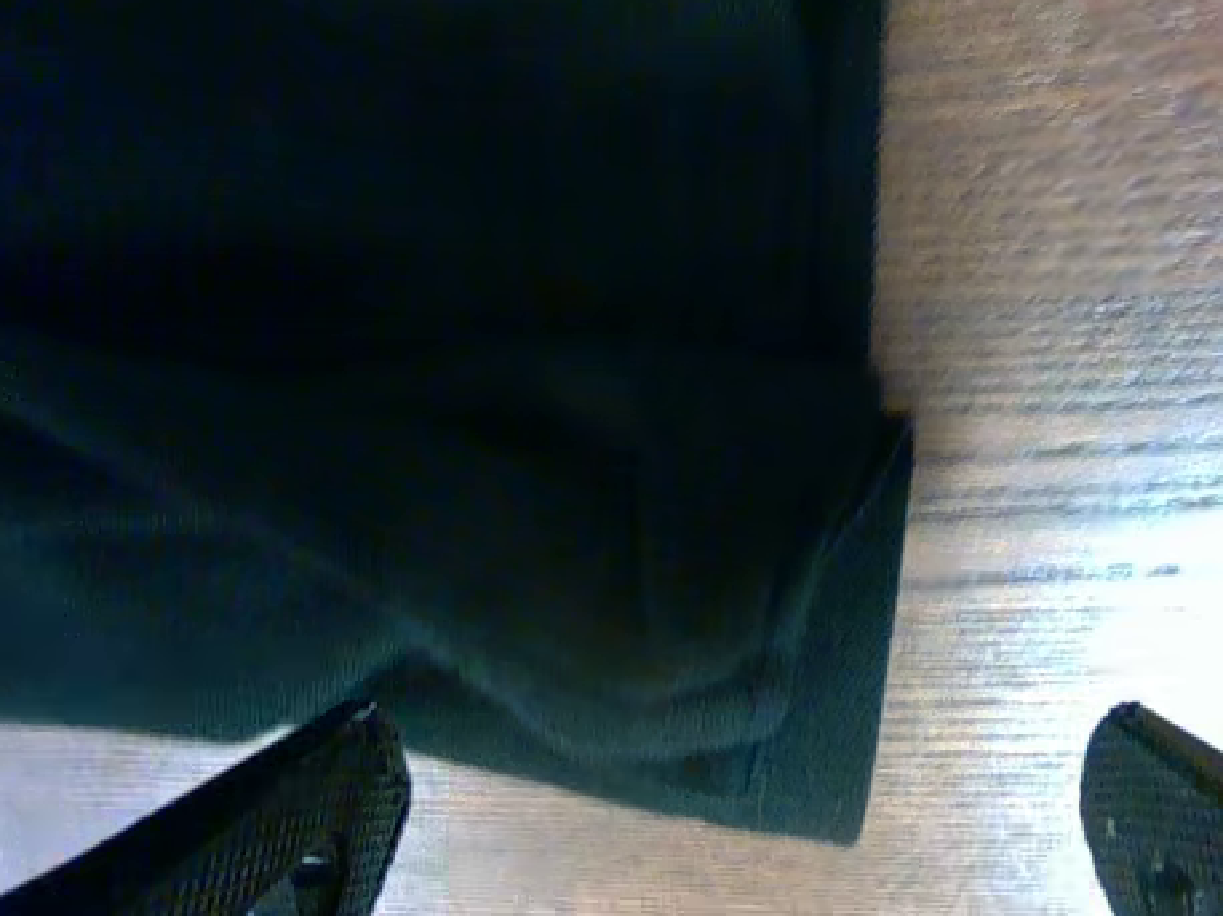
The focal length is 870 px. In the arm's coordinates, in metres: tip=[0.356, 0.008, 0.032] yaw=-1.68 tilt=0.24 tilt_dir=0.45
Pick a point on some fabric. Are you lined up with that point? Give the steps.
Fabric: pixel (388, 417)
Where the gripper would land: (757, 668)
Error right in the picture: about -0.056 m
Error up in the picture: about 0.028 m
Picture right, in the arm's axes = (cos(yaw), sin(yaw)) = (cos(-1.68), sin(-1.68)) = (-0.109, -0.994)
Picture up, in the arm's axes = (-sin(yaw), cos(yaw)) = (0.994, -0.109)
Move = error right * picture right + error up * picture up = -0.056 * (-0.109, -0.994) + 0.028 * (0.994, -0.109) = (0.034, 0.053) m
Target = tip + move = (0.356, 0.008) + (0.034, 0.053) = (0.390, 0.061) m
Length of the move = sqrt(0.034^2 + 0.053^2) = 0.063 m
Lined up (within 0.02 m)? 0.063 >= 0.02, so no
